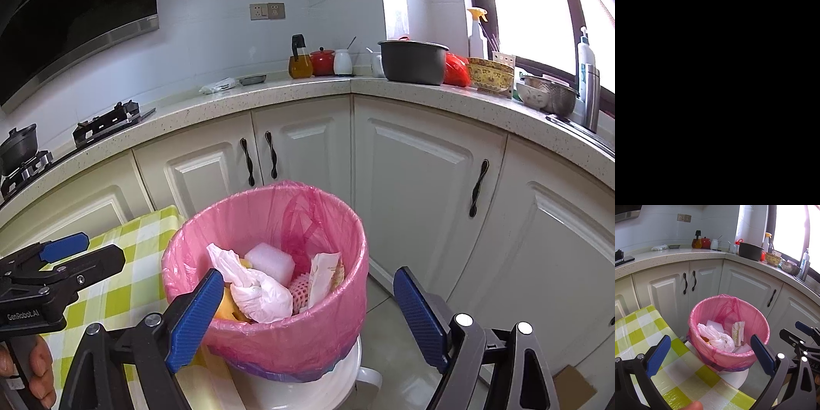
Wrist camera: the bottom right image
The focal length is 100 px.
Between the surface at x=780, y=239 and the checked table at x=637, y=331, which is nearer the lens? Pretty sure it's the checked table at x=637, y=331.
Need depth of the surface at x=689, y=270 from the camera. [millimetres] Roughly 482 mm from the viewpoint.
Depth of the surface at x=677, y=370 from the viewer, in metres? Looks like 0.19 m.
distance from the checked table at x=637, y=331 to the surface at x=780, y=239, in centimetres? I get 152 cm.
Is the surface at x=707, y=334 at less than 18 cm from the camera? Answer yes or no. No.
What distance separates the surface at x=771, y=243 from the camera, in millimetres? Its depth is about 822 mm.
